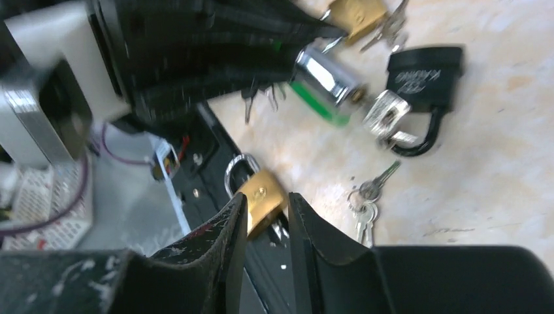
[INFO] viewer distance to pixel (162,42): 14.2 cm
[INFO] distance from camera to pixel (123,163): 57.5 cm
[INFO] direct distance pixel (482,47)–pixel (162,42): 24.0 cm
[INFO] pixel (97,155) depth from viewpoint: 68.2 cm
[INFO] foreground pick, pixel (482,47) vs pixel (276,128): Pixel (482,47)
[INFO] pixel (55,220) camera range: 52.2 cm
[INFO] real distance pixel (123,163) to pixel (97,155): 16.4 cm
